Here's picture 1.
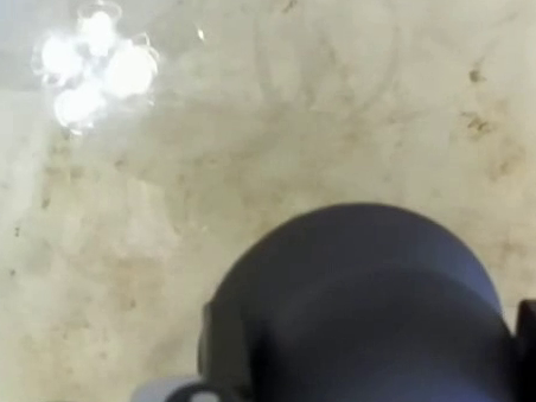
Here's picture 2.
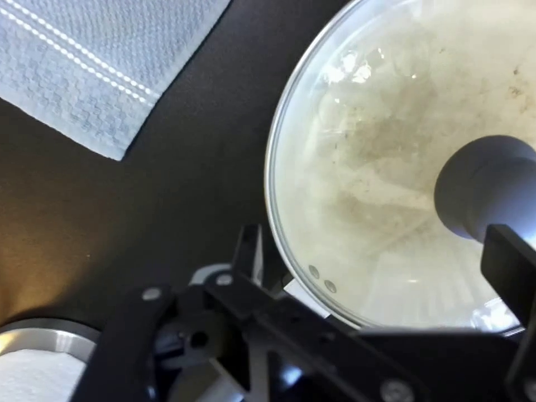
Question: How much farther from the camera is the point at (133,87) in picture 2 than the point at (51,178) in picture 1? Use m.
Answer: 0.048 m

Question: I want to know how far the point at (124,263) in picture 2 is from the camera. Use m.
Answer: About 0.359 m

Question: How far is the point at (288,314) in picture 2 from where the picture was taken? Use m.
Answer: About 0.093 m

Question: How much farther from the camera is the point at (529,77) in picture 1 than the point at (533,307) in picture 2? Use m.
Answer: 0.146 m

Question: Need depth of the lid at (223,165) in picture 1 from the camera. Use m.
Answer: About 0.262 m

